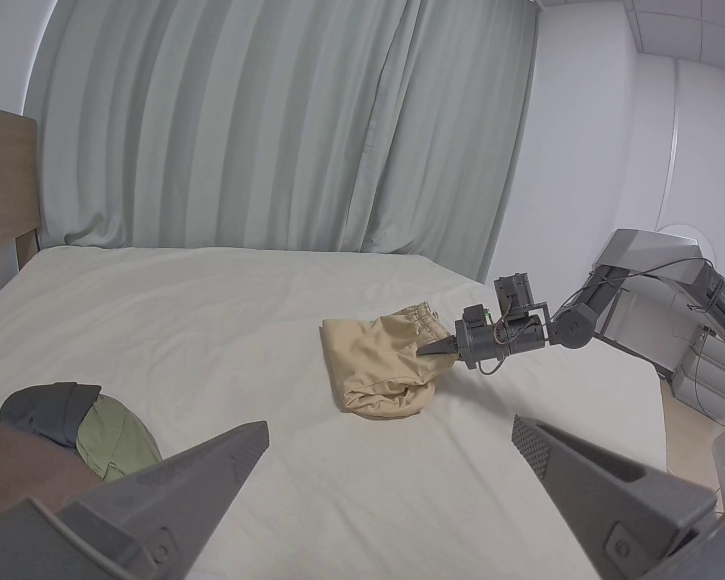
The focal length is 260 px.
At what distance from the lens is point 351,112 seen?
1130 mm

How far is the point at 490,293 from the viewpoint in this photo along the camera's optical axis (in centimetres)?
116.8

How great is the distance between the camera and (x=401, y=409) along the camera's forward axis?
36.8 centimetres

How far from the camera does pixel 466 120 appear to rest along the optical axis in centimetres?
143.6

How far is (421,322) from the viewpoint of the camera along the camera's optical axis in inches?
19.78

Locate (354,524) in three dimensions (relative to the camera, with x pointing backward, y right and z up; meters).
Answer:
(-0.214, -0.013, -0.241)

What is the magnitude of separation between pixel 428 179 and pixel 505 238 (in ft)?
3.163

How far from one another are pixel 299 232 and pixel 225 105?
65.4cm

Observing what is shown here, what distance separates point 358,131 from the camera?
3.899 feet

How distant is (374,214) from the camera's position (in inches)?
57.90

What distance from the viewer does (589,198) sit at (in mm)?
1458

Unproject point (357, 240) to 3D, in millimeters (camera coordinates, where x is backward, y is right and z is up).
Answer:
(-1424, -30, 269)

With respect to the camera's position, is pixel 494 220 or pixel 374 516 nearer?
pixel 374 516

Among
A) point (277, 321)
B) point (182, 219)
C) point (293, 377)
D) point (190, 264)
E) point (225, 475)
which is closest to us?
point (225, 475)

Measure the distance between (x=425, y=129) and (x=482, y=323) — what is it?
4.401 feet

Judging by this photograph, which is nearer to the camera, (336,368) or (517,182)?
(336,368)

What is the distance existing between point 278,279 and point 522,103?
2.274 meters

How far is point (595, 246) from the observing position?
4.903ft

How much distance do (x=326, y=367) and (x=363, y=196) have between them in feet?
3.478

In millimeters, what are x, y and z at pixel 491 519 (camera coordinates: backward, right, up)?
(-222, 144, -269)

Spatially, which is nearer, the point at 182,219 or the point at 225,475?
the point at 225,475

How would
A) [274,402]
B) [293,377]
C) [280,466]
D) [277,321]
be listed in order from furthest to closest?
[277,321]
[293,377]
[274,402]
[280,466]

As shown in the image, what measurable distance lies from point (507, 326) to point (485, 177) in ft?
5.731
